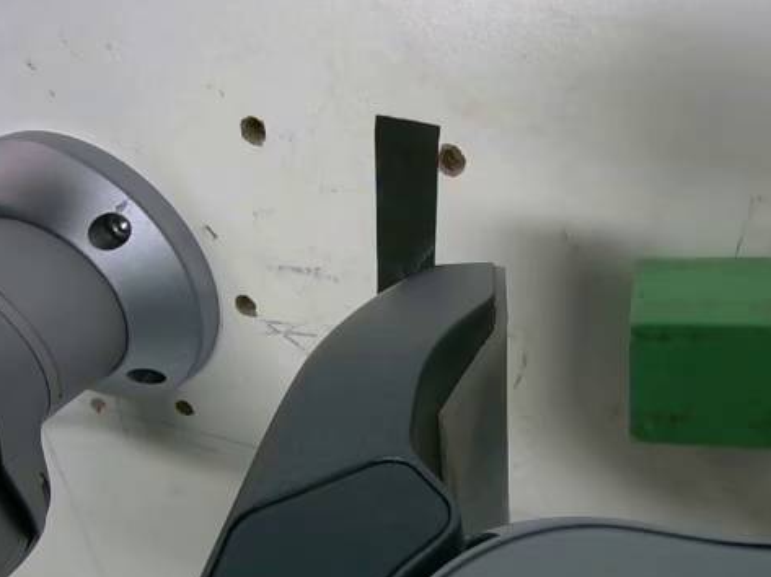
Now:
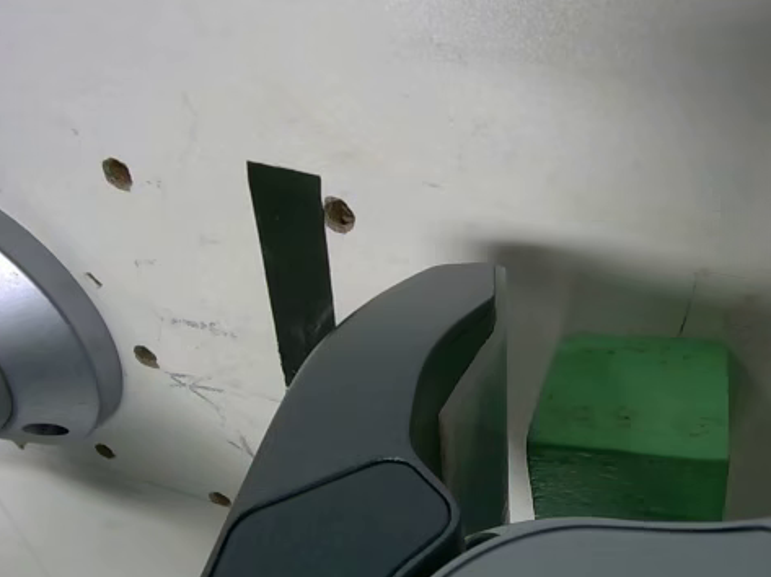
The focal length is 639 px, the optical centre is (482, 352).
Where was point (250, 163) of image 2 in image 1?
[378, 117]
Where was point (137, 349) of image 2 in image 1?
[239, 299]
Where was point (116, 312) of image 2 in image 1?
[225, 262]
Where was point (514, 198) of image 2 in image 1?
[606, 140]
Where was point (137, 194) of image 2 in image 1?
[268, 149]
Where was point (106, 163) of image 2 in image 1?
[245, 121]
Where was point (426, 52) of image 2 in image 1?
[545, 19]
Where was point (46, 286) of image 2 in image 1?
[170, 236]
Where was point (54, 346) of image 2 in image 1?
[172, 292]
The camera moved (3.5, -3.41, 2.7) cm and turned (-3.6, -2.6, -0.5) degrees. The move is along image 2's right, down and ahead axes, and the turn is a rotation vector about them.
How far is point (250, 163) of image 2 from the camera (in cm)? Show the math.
Match in image 1: (378, 117)
Lens distortion: small
Without the rotation = (378, 117) rotated by (3.6, 2.6, 0.5) degrees = (408, 71)
Disparity in x = 408 - 250 = 158 px
Pixels from centre = 408 - 482 = -74 px
Depth = (focal length * move right - pixels from centre * move ahead) / disparity = (639 * 3.5 - (-74) * 2.7) / 158 = (2236.5 - (-199.8)) / 158 = 2436.3 / 158 = 15.4 cm
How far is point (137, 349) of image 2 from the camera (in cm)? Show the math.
Match in image 1: (239, 299)
Lens distortion: small
Without the rotation = (239, 299) rotated by (3.6, 2.6, 0.5) degrees = (271, 258)
Disparity in x = 271 - 137 = 134 px
Pixels from centre = 271 - 482 = -211 px
Depth = (focal length * move right - pixels from centre * move ahead) / disparity = (639 * 3.5 - (-211) * 2.7) / 134 = (2236.5 - (-569.7)) / 134 = 2806.2 / 134 = 20.9 cm
